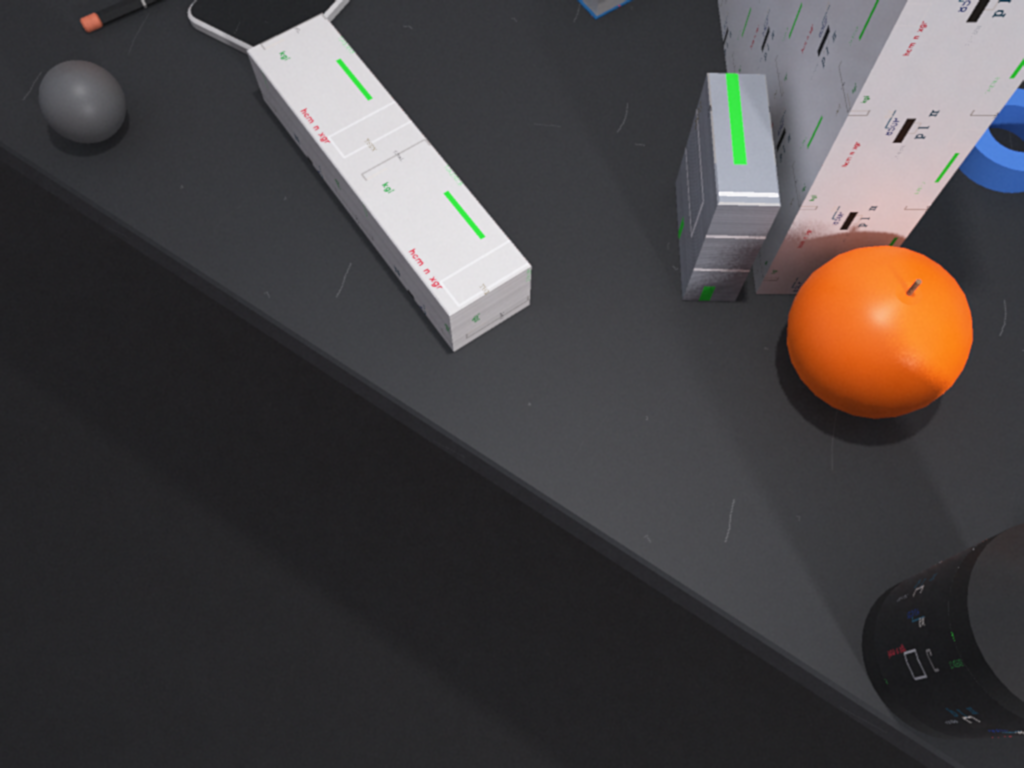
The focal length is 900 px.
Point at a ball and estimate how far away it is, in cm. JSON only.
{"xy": [82, 101], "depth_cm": 46.8}
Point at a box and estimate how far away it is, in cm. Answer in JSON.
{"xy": [726, 186], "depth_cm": 39.0}
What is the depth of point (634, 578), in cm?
104.2
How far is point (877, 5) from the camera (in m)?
0.314
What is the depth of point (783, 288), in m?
0.461
